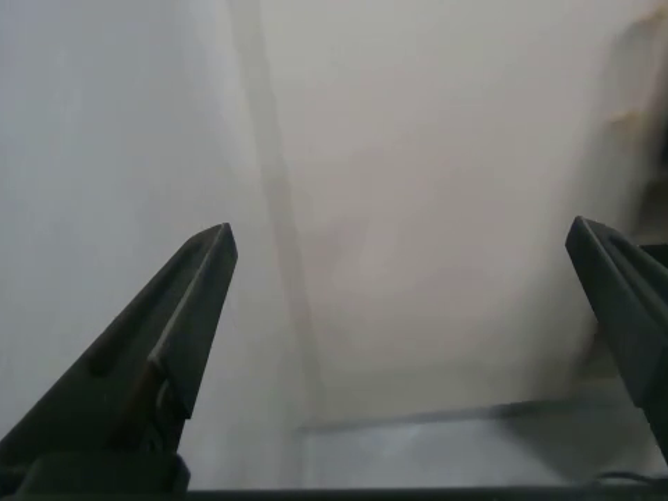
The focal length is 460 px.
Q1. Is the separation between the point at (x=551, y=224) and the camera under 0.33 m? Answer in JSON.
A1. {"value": false}

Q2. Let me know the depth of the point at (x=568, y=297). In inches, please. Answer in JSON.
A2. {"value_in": 22.5}

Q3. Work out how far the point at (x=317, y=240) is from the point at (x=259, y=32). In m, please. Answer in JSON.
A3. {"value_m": 0.224}

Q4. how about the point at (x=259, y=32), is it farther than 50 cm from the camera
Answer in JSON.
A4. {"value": false}

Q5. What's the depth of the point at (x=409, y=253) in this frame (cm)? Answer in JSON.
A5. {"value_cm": 53.1}

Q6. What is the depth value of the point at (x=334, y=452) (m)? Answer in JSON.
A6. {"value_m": 0.754}

